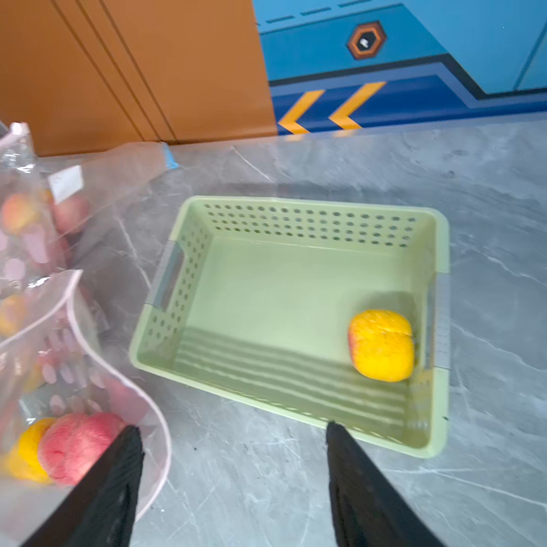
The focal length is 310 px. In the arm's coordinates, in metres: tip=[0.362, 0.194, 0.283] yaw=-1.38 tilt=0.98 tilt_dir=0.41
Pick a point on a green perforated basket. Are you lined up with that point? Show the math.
Green perforated basket: at (438, 247)
Going straight down, the gripper lands at: (311, 441)
Gap right in the picture ≈ 0.138 m
Gap up in the picture ≈ 0.152 m
Picture right, in the arm's axes = (cos(yaw), sin(yaw)) = (cos(-1.38), sin(-1.38)) = (0.190, -0.982)
Picture up, in the arm's axes = (-sin(yaw), cos(yaw)) = (0.982, 0.190)
Move = gap right × picture right + gap up × picture up = 0.138 × (0.190, -0.982) + 0.152 × (0.982, 0.190) = (0.175, -0.107) m
Target = tip + move = (0.362, 0.194) + (0.175, -0.107) = (0.537, 0.087) m
Distance to move = √(0.175² + (-0.107)²) = 0.205 m
Lined up (within 0.02 m)? 0.205 ≥ 0.02, so no
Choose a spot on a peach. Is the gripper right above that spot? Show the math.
Peach: at (381, 346)
Going straight down, the gripper lands at: (311, 441)
Gap right in the picture ≈ 0.078 m
Gap up in the picture ≈ 0.077 m
Picture right, in the arm's axes = (cos(yaw), sin(yaw)) = (cos(-1.38), sin(-1.38)) = (0.190, -0.982)
Picture up, in the arm's axes = (-sin(yaw), cos(yaw)) = (0.982, 0.190)
Move = gap right × picture right + gap up × picture up = 0.078 × (0.190, -0.982) + 0.077 × (0.982, 0.190) = (0.090, -0.062) m
Target = tip + move = (0.362, 0.194) + (0.090, -0.062) = (0.452, 0.132) m
Distance to move = √(0.090² + (-0.062)²) = 0.109 m
Lined up (within 0.02 m)? 0.109 ≥ 0.02, so no
